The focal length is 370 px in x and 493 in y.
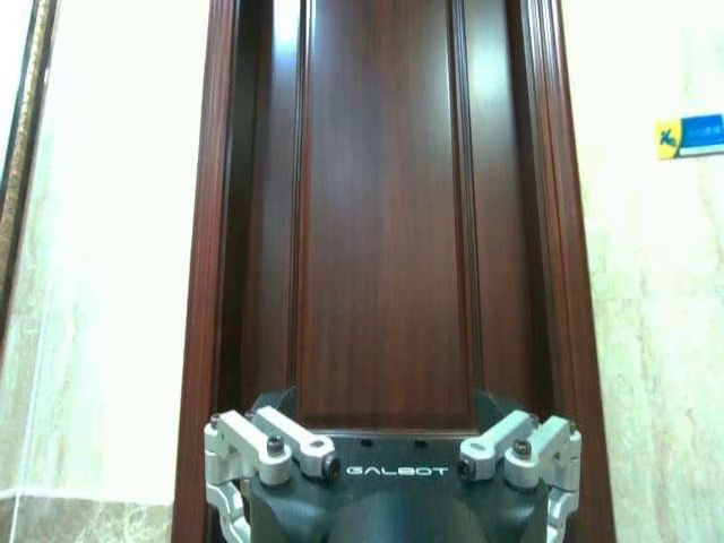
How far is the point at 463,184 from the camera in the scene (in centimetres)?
87.9

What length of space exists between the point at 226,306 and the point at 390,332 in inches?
14.80

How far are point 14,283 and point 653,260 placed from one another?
1291 mm

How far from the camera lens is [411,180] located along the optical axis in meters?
0.900

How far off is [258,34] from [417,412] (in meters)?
0.855

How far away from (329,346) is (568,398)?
1.641 feet

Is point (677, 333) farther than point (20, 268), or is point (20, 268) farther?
point (20, 268)

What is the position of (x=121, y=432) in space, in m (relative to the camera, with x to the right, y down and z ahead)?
(-0.541, 0.260, 0.804)

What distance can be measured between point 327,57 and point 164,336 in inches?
26.22

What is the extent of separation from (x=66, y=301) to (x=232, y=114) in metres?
0.523

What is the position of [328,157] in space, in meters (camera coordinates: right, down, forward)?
(-0.098, -0.226, 0.940)

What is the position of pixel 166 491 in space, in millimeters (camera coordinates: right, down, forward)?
(-421, 341, 767)

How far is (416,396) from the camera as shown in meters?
0.820

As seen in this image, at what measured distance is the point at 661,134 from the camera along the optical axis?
2.419 feet

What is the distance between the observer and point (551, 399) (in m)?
0.725

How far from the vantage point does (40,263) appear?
868 mm

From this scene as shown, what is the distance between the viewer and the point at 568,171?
73.6 cm

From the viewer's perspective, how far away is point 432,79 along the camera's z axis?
93.1 centimetres

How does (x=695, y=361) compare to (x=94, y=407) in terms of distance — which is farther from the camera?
(x=94, y=407)

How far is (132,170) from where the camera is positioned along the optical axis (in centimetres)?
91.7

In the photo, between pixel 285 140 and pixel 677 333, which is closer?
pixel 677 333
